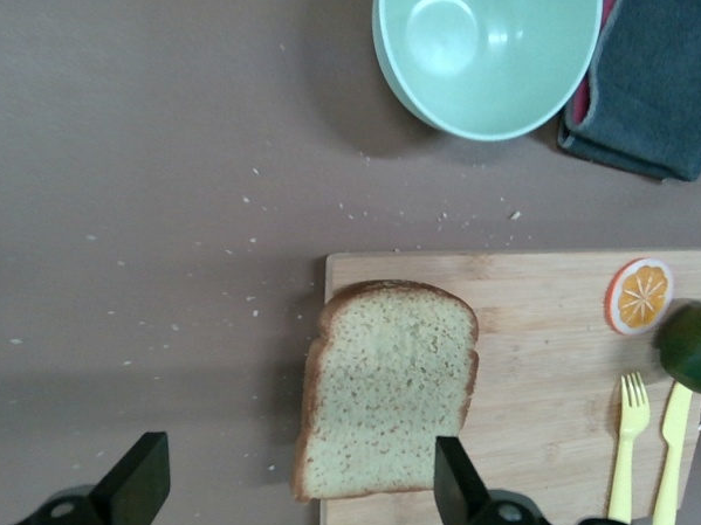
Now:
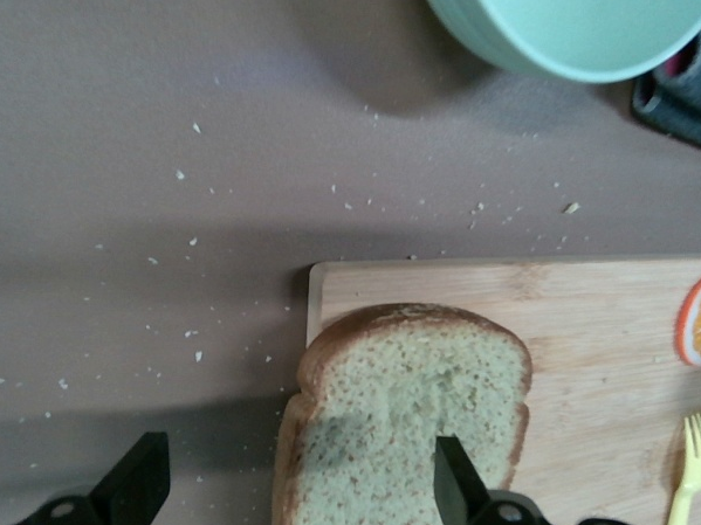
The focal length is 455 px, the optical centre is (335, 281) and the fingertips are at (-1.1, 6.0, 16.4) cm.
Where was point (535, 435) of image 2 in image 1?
[491, 380]
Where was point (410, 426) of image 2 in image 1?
[391, 359]
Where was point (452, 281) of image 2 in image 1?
[421, 265]
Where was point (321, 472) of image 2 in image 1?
[332, 386]
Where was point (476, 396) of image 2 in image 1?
[437, 342]
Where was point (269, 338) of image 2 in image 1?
[300, 303]
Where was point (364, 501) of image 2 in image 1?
[361, 409]
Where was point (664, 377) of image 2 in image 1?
[599, 342]
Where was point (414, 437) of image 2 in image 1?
[394, 368]
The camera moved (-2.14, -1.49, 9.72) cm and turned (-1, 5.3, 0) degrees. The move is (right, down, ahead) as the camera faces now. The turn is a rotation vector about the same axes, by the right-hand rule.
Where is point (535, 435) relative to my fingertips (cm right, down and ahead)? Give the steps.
Match in image 1: (491, 380)
Lens distortion: small
With the camera's turn undone = (491, 380) rotated by (1, -5.3, 0) degrees = (445, 369)
Disparity in x = 445 - 535 = -90 px
Pixels from centre = 445 - 335 = 110 px
Depth = (focal length * move right - pixels from centre * move ahead) / disparity = (455 * (-2.14) - 110 * 9.72) / (-90) = (-973.7 - 1069.2) / (-90) = -2042.9 / (-90) = 22.7 cm
Right of the camera ≈ 10.1 cm
Down from the camera ≈ 7.8 cm
Offset = (right, down, depth) - fingertips = (10.1, 7.8, 22.7) - (-1.1, 6.0, 16.4) = (11.2, 1.8, 6.3) cm
Between the fingers? no
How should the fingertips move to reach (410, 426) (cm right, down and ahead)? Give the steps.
Match in image 1: (391, 359)
Lens distortion: small
With the camera's turn undone = (391, 359) rotated by (1, -5.3, 0) degrees = (349, 350)
Disparity in y = 350 - 426 = -76 px
Pixels from centre = 350 - 281 = 69 px
Depth = (focal length * move down - pixels from centre * move ahead) / disparity = (455 * (-1.49) - 69 * 9.72) / (-76) = (-677.95 - 670.68) / (-76) = -1348.63 / (-76) = 17.7 cm
Right of the camera = (x - centre x) * depth / focal length = (410 - 335) * 17.7 / 455 = 2.9 cm
Down from the camera = (y - centre y) * depth / focal length = (426 - 281) * 17.7 / 455 = 5.6 cm
Offset = (right, down, depth) - fingertips = (2.9, 5.6, 17.7) - (-1.1, 6.0, 16.4) = (4.0, -0.4, 1.3) cm
Between the fingers? maybe
